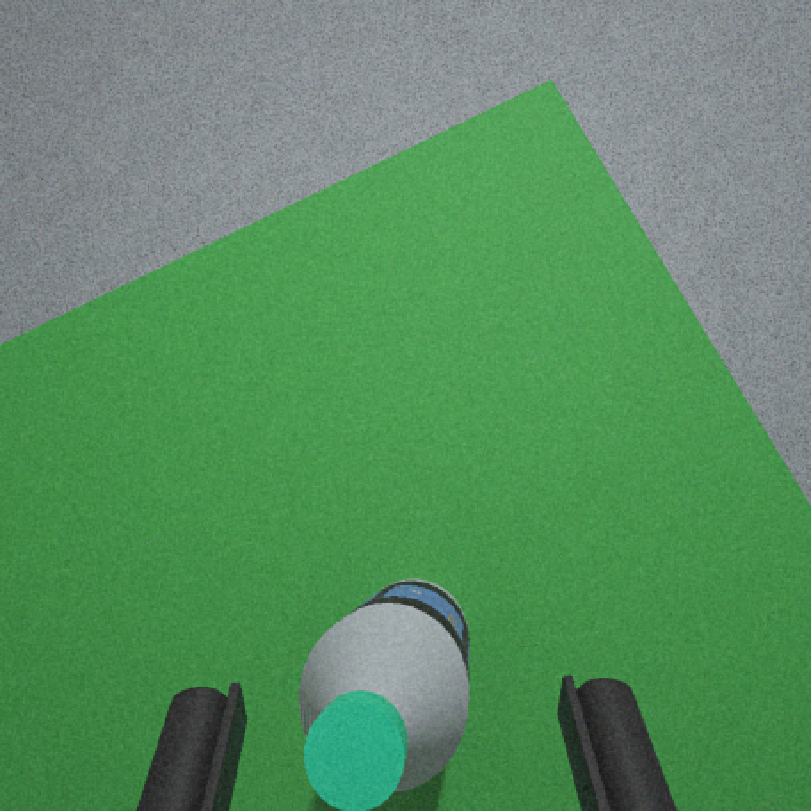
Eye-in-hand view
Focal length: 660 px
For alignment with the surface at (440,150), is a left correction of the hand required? No
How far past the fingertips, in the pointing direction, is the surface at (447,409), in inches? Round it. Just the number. 11
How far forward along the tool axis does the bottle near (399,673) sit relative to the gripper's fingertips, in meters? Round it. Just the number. 0.06
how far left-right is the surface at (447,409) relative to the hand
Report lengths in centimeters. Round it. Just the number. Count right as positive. 4
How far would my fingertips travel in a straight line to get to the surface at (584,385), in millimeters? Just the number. 316
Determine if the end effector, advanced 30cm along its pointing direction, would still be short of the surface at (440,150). Yes
